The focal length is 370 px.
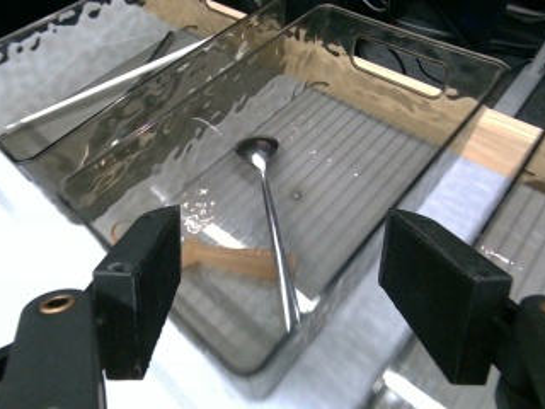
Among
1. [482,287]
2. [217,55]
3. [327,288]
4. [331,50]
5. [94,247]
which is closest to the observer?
[482,287]

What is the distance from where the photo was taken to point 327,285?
16.4 centimetres

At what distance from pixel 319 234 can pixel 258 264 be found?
0.049m

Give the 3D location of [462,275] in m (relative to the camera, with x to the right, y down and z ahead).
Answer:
(0.036, 0.013, 0.073)

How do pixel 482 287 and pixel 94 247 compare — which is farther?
pixel 94 247

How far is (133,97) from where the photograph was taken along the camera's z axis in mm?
253

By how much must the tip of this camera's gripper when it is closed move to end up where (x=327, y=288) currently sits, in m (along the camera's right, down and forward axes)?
(0.023, 0.030, 0.050)

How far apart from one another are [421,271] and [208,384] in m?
0.169

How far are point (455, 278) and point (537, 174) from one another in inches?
10.62

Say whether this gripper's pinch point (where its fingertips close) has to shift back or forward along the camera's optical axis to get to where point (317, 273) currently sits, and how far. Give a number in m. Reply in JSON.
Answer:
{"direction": "forward", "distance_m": 0.134}

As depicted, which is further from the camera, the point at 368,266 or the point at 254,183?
the point at 254,183

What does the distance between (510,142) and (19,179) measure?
1.386 ft

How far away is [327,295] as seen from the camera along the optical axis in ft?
0.556

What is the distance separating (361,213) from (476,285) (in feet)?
0.677

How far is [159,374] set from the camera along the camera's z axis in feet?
0.704

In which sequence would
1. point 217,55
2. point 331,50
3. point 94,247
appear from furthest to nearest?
point 331,50
point 217,55
point 94,247

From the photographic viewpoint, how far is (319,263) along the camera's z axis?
251 millimetres

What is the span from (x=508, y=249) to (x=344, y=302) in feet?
0.393

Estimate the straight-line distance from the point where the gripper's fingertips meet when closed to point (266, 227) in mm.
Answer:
159

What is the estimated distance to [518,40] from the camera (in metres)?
1.518

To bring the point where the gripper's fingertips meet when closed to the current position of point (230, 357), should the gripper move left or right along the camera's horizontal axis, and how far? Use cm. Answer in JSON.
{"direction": "left", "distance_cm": 2.5}

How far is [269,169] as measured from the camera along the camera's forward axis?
0.305 metres

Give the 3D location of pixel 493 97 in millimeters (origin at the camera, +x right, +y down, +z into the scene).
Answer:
(141, -68, 248)

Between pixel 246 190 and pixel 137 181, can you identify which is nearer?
pixel 137 181

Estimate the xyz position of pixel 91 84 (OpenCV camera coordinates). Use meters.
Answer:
(-0.193, -0.128, 0.379)

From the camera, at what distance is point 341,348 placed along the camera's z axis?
224 mm

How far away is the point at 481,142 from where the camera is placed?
32.1 cm
